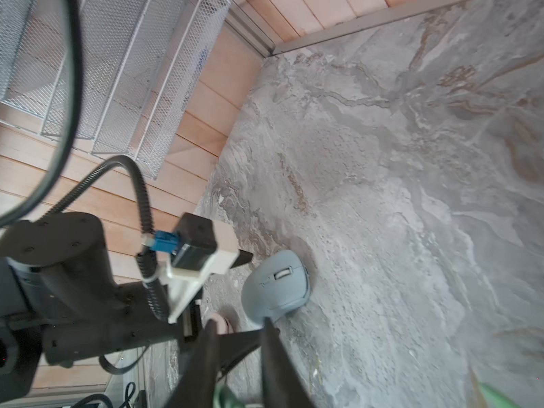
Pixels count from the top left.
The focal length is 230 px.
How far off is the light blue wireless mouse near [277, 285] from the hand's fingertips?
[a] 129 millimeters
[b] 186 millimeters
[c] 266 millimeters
[b] 186 millimeters
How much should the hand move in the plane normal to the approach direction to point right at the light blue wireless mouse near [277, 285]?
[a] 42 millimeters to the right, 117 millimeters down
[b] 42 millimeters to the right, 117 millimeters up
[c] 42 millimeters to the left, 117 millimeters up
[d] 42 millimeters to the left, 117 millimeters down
[a] 42 millimeters to the right, 117 millimeters down
